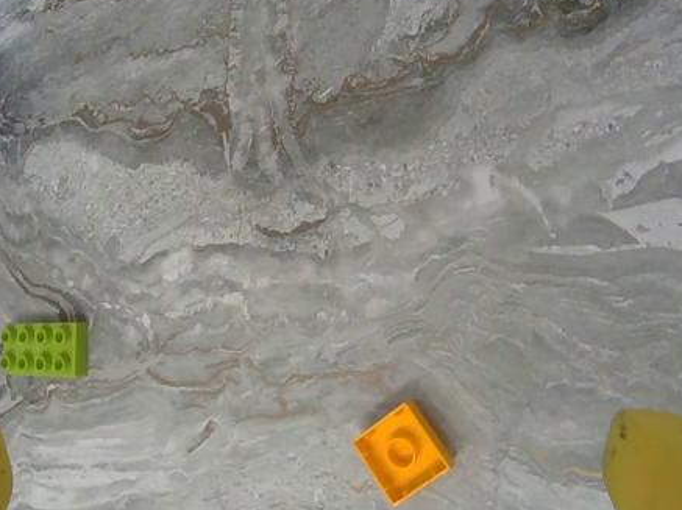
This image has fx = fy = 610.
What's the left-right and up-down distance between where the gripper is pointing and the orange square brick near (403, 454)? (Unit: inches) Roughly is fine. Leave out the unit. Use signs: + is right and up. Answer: (2, -5)
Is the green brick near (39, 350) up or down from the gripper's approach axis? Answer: down
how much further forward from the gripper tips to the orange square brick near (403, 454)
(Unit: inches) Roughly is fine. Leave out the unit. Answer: 5
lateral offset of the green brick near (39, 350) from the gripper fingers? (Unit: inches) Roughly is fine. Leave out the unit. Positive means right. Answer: -6
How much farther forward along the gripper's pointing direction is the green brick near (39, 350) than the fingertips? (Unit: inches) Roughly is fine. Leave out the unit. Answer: 9
